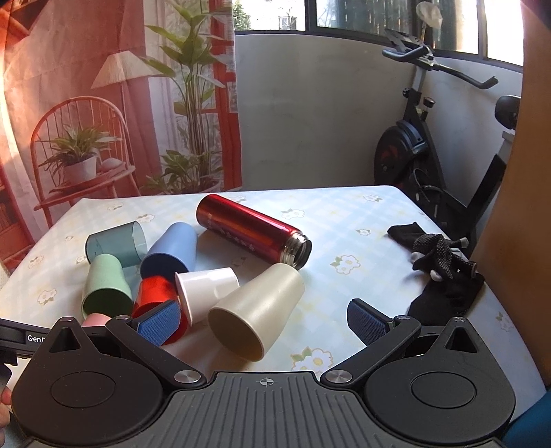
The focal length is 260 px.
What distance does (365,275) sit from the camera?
13.00 inches

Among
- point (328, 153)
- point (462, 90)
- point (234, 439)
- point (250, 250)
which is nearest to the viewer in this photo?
point (234, 439)

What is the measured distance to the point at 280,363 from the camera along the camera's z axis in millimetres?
236

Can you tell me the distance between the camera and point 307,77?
1.118 meters

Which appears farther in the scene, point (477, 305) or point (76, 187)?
point (76, 187)

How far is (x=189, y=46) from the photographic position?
72.4 cm

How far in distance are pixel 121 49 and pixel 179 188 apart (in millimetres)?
631

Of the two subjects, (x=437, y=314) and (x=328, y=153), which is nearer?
(x=437, y=314)

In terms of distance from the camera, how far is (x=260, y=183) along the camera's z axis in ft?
4.863

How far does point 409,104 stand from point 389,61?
41.0 centimetres

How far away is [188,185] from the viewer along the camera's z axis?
104.0cm

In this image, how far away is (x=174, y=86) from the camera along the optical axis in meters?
0.784

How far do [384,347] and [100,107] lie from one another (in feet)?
3.223

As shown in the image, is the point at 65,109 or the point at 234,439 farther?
the point at 65,109

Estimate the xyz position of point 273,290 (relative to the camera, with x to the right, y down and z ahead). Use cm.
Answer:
(0.6, 4.8, 24.5)

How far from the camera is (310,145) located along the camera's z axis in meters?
1.347

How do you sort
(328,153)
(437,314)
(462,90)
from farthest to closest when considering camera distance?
(328,153) > (462,90) > (437,314)

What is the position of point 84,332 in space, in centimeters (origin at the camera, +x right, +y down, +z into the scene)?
(-6.3, 3.2, 6.8)

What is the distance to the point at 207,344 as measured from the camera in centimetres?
25.7

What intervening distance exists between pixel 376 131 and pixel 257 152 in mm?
703

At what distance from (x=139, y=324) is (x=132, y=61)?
951 millimetres

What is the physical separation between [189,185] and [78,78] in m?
0.657

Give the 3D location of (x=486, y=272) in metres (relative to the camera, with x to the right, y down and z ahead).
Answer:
(0.374, 0.053, 0.315)
